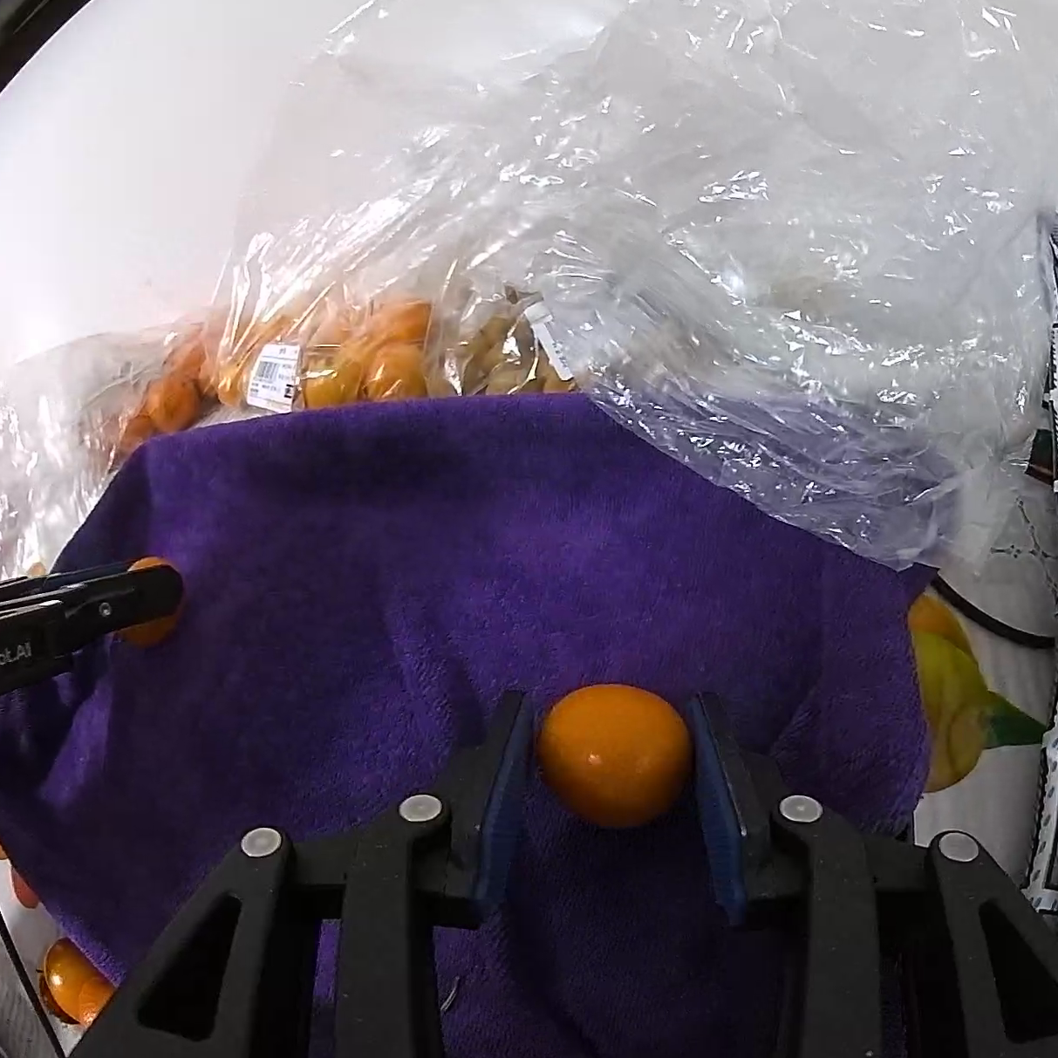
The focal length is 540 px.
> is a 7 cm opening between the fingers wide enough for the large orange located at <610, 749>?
yes
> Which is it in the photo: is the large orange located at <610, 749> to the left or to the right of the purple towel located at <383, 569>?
right
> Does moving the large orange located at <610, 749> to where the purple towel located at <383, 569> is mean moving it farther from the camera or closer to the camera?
farther
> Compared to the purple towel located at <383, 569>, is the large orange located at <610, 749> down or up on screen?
down
